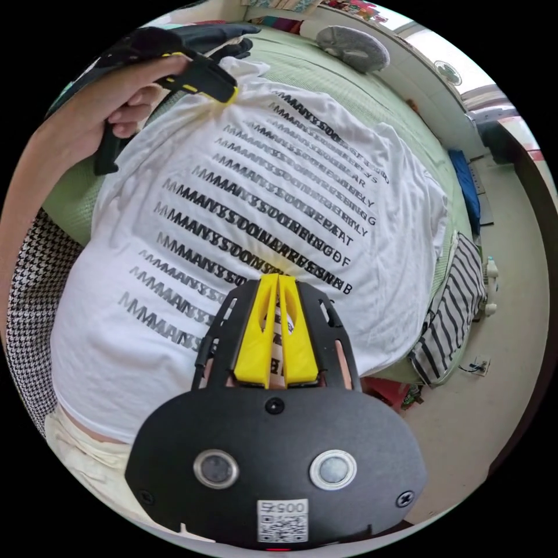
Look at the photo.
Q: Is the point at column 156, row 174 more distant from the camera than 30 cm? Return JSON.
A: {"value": false}
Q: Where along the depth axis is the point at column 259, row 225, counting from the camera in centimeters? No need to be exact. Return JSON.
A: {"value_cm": 14}
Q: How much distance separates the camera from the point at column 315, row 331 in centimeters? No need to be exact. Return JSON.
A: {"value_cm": 8}
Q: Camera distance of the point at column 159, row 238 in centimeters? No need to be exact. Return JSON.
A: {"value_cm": 12}
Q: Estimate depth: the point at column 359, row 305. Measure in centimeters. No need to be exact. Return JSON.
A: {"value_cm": 17}
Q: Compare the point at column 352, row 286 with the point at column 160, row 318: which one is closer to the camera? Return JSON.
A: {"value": "point at column 160, row 318"}
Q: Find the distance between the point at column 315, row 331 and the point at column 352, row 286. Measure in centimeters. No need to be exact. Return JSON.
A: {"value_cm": 11}
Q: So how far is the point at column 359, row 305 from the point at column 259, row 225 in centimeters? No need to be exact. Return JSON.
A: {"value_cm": 14}
